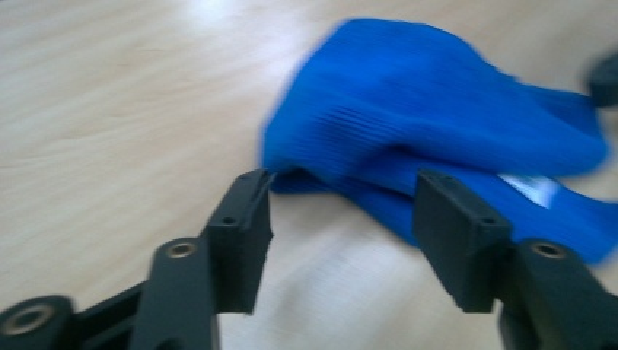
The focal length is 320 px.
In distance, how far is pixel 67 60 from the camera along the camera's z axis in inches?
9.63

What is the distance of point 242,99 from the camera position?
0.211 metres

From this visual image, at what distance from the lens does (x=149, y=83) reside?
8.82 inches

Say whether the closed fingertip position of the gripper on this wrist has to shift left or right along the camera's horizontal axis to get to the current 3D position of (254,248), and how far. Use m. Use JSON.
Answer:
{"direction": "left", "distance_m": 0.023}

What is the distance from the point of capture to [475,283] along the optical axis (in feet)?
0.236

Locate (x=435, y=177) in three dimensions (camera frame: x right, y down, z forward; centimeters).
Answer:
(3.7, 0.1, 9.2)

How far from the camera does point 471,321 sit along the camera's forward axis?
128mm

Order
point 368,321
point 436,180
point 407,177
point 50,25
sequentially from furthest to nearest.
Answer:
point 50,25 > point 407,177 > point 368,321 > point 436,180

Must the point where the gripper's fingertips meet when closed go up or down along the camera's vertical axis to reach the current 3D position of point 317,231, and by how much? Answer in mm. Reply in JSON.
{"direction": "down", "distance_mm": 20}

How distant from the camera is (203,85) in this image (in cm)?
22.1

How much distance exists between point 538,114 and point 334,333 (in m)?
0.163

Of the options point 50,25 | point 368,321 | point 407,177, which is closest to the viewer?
point 368,321

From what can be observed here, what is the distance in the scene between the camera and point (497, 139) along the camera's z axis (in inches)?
6.42

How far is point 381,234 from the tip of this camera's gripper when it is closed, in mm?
50

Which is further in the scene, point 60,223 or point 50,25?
point 50,25

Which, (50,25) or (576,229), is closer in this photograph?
(576,229)

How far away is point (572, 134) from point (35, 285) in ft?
0.916

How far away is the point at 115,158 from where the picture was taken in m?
0.185

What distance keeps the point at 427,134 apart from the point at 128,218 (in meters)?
0.155

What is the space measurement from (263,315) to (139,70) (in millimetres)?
201

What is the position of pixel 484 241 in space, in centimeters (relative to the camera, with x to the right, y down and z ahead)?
(3.8, 1.5, 6.9)

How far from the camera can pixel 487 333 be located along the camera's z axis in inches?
4.96

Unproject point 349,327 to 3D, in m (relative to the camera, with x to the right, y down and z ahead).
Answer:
(0.016, 0.062, 0.129)

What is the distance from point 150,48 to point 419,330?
26.6cm

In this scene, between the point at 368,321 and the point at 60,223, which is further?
the point at 60,223

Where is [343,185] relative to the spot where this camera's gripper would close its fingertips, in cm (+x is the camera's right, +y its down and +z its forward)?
(0.8, -0.2, 4.9)

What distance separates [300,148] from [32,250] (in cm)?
14.0
